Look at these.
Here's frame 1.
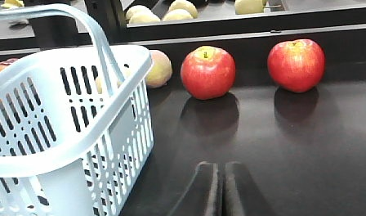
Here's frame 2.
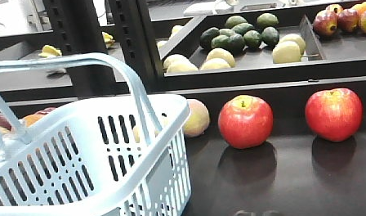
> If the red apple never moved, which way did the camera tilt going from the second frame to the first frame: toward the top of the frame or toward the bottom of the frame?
Toward the bottom of the frame.
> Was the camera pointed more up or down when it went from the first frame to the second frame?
Up.
